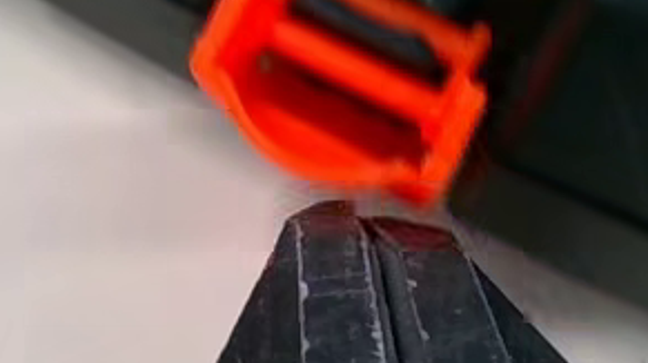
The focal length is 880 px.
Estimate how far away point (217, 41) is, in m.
0.088
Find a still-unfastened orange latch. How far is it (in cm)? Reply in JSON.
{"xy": [341, 74], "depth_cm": 8.9}
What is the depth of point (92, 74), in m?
0.125
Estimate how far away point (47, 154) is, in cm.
12.2
